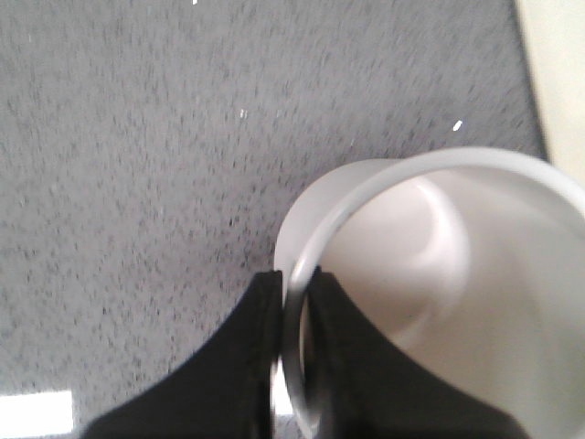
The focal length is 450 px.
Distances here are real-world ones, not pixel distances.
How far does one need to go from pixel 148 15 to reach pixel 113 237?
162 millimetres

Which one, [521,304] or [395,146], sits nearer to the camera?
[521,304]

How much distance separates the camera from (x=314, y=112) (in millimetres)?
297

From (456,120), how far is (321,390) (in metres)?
0.232

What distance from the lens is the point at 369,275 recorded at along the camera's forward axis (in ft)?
0.636

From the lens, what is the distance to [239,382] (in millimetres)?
68

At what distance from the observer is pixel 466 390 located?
159 millimetres

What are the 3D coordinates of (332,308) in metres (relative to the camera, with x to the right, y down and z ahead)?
(0.008, 0.023, 0.096)

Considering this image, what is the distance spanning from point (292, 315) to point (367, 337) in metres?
0.029

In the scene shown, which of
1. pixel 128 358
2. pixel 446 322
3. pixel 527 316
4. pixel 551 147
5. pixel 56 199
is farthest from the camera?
pixel 56 199

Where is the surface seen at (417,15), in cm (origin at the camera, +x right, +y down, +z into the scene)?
(8.1, -12.0, 29.5)

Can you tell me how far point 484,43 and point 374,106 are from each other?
0.078 metres

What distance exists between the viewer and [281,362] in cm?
11.0

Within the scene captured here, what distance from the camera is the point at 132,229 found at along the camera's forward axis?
0.304 m

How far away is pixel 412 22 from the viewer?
29.5cm

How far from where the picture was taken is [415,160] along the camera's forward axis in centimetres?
10.8

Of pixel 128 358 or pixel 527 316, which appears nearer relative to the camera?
pixel 527 316

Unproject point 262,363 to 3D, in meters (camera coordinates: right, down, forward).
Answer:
(-0.005, 0.028, 0.076)

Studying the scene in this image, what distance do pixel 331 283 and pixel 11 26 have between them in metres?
0.362

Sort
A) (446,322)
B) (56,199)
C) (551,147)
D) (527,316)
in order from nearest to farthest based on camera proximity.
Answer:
(527,316) < (446,322) < (551,147) < (56,199)

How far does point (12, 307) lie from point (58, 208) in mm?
73

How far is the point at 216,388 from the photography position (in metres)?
0.067

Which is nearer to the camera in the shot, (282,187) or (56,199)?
(282,187)
